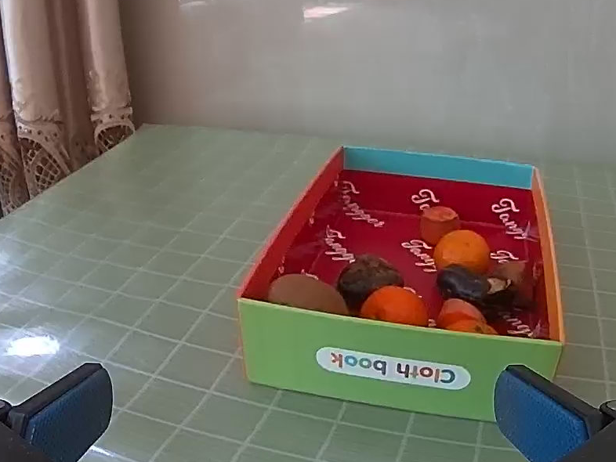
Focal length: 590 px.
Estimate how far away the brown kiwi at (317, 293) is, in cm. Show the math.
Physical span ≈ 4.1 cm
Endpoints: (270, 285), (344, 299)
Span in the image = √((344 - 270)² + (299 - 285)²) = 75 px
Distance = focal length · physical span / span in the image = 590 · 4.1 / 75 = 32.3 cm
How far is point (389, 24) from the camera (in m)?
0.63
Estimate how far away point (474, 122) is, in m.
0.64
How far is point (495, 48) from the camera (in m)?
0.59
